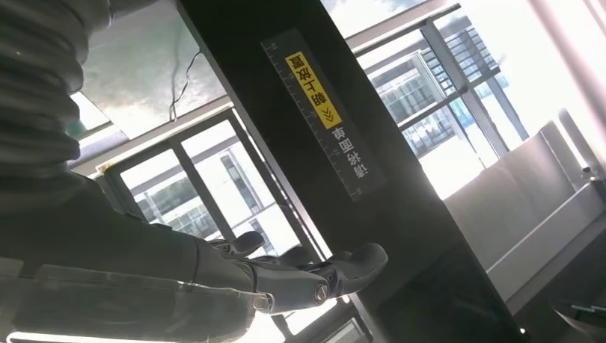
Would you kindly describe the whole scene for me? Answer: The view is a tilted indoor scene with a dark robotic hand and a ribbed, hose-like part on the left. A wide black panel with a printed label crosses the middle at an angle. Behind it, bright daylight comes through large windows, with buildings visible outside.
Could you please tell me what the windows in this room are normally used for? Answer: Letting in light and air
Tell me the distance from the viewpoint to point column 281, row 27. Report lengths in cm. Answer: Roughly 37.1 cm.
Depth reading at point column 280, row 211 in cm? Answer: Roughly 303.9 cm.
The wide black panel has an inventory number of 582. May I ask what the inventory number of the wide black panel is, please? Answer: 582
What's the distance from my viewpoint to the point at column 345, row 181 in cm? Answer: Roughly 35.8 cm.
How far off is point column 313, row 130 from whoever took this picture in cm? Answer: Roughly 36.0 cm.
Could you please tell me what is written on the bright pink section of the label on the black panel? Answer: That section is yellow, not pink.
